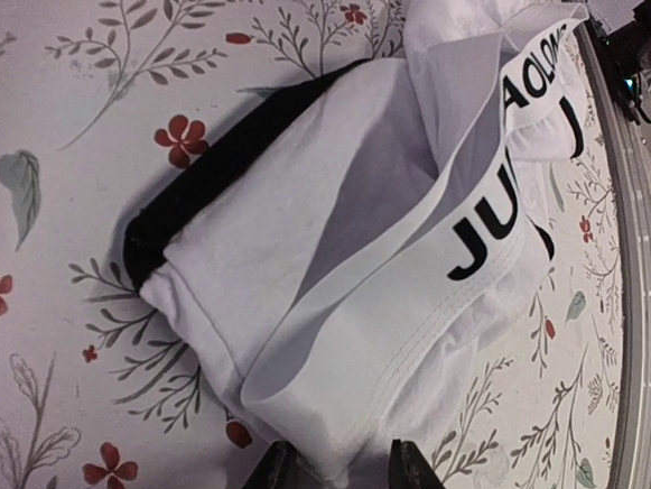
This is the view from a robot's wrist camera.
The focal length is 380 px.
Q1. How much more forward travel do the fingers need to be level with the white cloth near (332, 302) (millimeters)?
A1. 14 mm or so.

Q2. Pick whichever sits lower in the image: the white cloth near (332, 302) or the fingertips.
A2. In the image, the fingertips appear lower than the white cloth near (332, 302).

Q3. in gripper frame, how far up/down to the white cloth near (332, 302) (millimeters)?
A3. It's 41 mm up in the gripper's frame.

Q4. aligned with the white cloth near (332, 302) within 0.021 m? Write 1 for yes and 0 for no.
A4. 0

